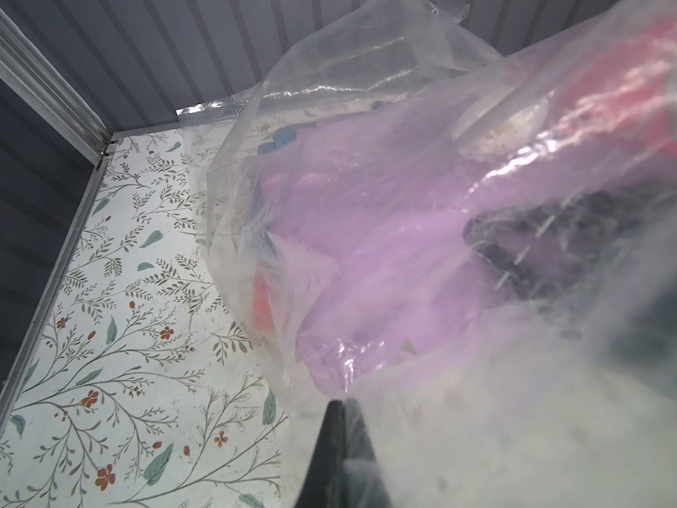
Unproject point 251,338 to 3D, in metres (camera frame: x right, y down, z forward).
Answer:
(-0.093, 0.085, 0.305)

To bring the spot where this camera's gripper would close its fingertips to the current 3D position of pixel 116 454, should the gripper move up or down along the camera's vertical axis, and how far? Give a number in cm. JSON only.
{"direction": "down", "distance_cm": 13.0}

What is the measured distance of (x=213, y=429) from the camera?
0.274 meters

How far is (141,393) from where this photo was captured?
0.296 meters

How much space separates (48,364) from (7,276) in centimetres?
15.9

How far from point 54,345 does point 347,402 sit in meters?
0.414

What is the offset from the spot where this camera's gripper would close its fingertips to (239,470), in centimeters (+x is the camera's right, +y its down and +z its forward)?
(-9.0, 13.2, 16.1)

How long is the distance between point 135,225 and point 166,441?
0.271 meters

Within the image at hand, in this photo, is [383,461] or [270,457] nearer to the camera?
[383,461]

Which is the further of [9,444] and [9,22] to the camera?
[9,22]

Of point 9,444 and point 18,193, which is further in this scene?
point 18,193

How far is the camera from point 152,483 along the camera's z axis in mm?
259

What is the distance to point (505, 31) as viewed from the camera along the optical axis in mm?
451

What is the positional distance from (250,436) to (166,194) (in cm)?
33.5

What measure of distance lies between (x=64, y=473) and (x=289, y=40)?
559 millimetres

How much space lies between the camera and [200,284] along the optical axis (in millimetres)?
347

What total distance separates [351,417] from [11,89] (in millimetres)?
640

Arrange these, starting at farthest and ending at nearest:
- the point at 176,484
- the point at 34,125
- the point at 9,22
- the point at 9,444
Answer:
the point at 34,125, the point at 9,22, the point at 9,444, the point at 176,484

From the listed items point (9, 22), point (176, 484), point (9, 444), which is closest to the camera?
point (176, 484)

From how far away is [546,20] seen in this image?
17.49 inches

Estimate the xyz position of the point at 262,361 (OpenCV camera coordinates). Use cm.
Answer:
(-7.7, 10.3, 29.0)

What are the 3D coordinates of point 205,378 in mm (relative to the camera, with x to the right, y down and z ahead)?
(-139, 121, 296)

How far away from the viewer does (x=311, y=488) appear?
6.2 centimetres

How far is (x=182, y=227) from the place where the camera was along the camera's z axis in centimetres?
39.2

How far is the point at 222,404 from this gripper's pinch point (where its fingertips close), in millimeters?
237

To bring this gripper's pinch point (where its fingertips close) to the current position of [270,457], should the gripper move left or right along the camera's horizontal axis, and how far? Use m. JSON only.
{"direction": "left", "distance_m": 0.062}

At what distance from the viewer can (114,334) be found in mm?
330
